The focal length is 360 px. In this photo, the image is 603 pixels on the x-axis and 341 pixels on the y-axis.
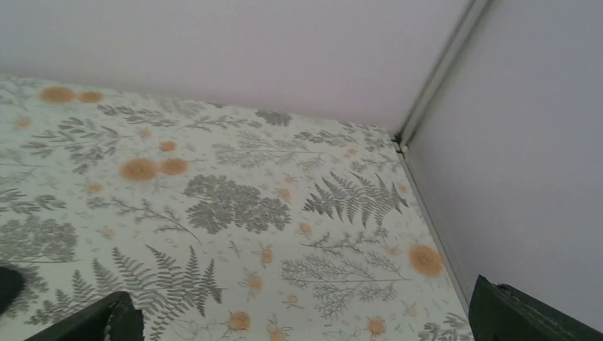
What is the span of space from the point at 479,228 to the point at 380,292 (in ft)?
0.528

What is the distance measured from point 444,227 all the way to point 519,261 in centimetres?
11.7

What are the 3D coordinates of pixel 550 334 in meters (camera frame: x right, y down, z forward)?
(0.048, 0.032, 0.067)

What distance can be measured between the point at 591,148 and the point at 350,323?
11.13 inches

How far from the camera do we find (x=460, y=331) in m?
0.377

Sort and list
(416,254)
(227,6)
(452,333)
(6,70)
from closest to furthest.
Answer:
1. (452,333)
2. (416,254)
3. (227,6)
4. (6,70)

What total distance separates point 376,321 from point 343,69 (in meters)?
0.364

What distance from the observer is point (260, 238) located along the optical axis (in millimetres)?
403

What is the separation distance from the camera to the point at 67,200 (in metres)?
0.378

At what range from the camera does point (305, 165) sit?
0.512 m

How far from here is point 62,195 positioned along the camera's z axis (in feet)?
1.251

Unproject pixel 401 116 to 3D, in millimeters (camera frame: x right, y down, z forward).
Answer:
(176, -94, 628)

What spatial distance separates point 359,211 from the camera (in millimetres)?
471

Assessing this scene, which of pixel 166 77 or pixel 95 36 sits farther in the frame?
pixel 166 77

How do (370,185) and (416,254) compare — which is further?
(370,185)

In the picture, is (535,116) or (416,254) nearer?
(535,116)

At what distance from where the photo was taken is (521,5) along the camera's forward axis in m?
0.422

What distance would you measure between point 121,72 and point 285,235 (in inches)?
13.46

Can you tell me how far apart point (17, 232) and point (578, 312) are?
0.533 m

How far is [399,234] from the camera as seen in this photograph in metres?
0.458

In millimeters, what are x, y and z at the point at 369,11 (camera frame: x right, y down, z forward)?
(93, -217, 494)

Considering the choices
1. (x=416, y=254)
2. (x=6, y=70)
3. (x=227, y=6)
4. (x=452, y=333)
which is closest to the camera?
(x=452, y=333)

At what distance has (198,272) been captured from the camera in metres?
0.356
